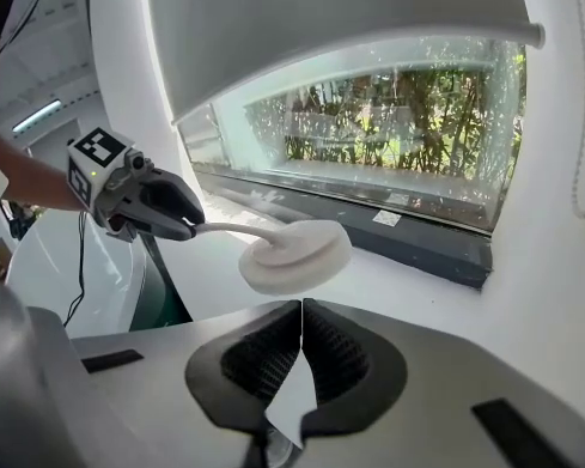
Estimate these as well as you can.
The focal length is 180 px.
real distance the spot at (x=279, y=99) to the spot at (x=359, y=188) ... 13.8 in.
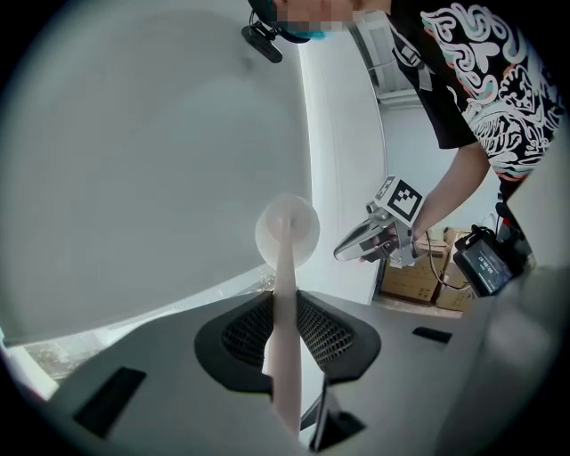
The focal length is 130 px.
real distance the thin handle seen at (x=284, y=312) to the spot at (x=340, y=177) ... 15.8 in.
